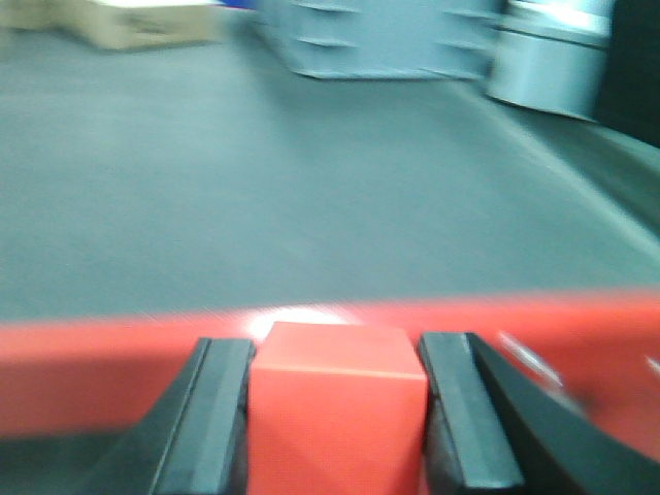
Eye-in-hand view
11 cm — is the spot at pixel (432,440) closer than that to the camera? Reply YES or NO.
YES
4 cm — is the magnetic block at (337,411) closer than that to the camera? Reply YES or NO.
NO
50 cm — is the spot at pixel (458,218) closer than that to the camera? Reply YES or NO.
NO
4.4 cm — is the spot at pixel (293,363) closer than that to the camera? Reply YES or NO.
NO
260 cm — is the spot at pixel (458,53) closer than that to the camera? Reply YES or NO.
YES
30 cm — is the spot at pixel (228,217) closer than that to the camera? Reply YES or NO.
NO
